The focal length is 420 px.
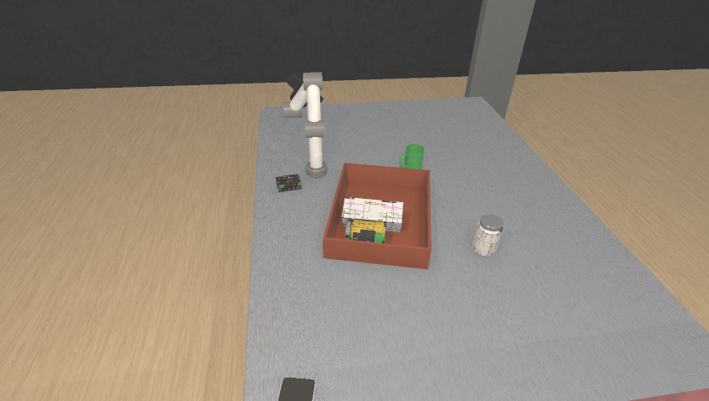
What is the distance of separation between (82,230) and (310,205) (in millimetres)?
1702

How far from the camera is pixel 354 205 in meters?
1.267

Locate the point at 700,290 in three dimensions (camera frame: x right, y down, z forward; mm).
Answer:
(1735, 451, 2095)

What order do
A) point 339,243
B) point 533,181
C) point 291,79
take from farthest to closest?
point 291,79, point 533,181, point 339,243

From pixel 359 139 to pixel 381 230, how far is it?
67.1 centimetres

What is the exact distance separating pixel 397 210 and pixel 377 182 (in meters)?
0.265

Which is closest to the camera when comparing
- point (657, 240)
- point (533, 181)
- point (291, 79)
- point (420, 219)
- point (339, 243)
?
point (339, 243)

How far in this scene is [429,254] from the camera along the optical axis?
44.96 inches

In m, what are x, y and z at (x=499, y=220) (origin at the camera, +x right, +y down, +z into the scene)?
(0.410, 0.056, 1.179)

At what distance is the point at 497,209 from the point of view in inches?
55.20

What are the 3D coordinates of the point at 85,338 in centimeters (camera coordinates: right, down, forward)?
(-116.6, 60.0, 180.9)

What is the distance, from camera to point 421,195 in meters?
1.449

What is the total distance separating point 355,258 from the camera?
1.188 m

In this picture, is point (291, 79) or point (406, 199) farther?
point (291, 79)

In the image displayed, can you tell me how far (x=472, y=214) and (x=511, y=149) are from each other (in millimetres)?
501

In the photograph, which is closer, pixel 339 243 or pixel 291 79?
pixel 339 243

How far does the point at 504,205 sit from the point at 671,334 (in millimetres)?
569

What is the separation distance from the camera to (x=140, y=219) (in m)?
2.446

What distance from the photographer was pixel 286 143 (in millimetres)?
1726

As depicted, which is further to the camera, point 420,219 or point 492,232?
point 420,219

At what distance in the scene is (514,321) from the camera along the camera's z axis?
1043mm

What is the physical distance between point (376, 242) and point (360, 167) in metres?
0.394

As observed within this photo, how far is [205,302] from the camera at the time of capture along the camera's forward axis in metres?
1.975
